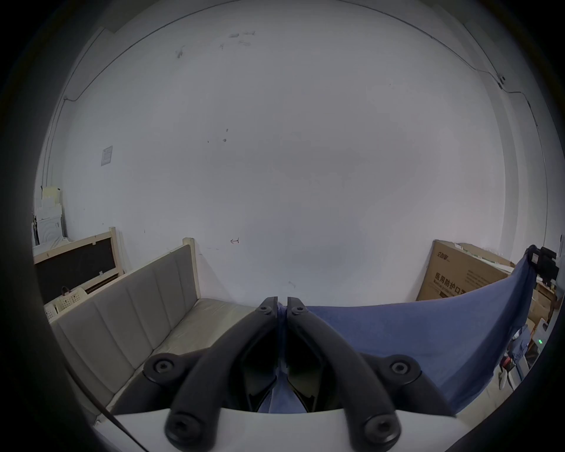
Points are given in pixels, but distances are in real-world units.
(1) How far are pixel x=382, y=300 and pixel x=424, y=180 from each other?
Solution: 79.2 cm.
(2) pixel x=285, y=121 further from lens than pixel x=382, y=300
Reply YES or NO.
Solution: NO.
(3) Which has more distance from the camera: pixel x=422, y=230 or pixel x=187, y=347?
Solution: Pixel x=422, y=230.
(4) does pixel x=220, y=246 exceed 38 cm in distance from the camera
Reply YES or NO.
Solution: YES.
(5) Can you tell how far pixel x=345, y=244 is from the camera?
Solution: 83.6 cm.
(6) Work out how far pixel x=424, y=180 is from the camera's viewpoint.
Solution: 73.1 cm.
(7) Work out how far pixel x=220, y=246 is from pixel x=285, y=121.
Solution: 74.8 cm.
